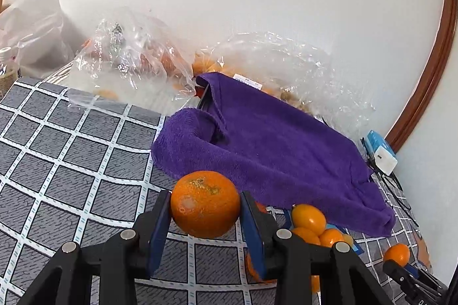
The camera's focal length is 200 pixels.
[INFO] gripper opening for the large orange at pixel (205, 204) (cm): 3.8
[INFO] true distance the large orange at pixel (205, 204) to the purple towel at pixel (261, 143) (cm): 18.9
